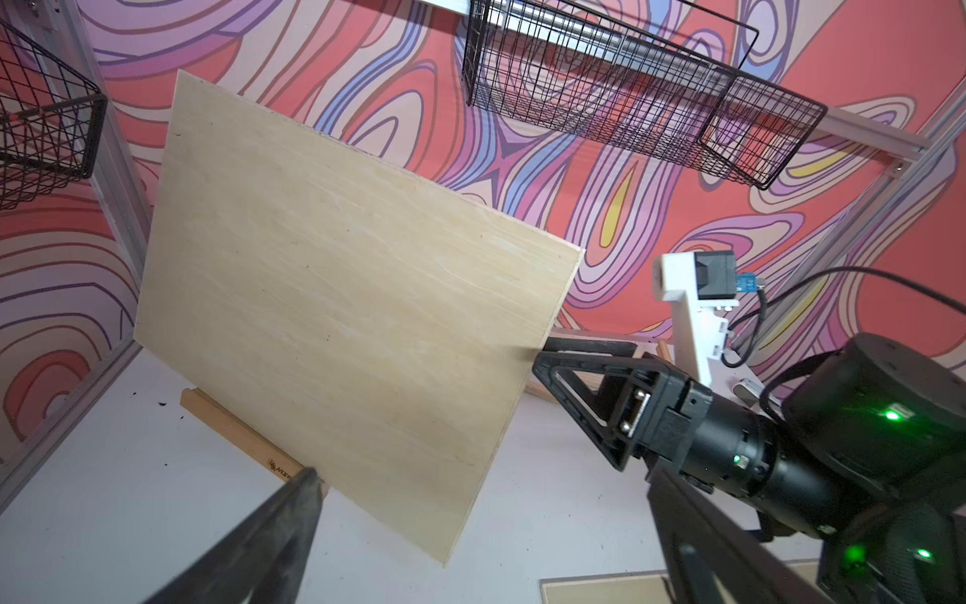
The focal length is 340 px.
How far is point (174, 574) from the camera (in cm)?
30.8
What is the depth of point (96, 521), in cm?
32.3
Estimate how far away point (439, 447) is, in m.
0.297
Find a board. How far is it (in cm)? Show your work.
Pixel: (350, 300)
Endpoints: (261, 434), (382, 161)
Span in the image = √((382 - 261)² + (434 - 161)²) = 299 px
Actual span ≈ 27.8 cm
Depth = focal length · actual span / span in the image = 340 · 27.8 / 299 = 31.6 cm
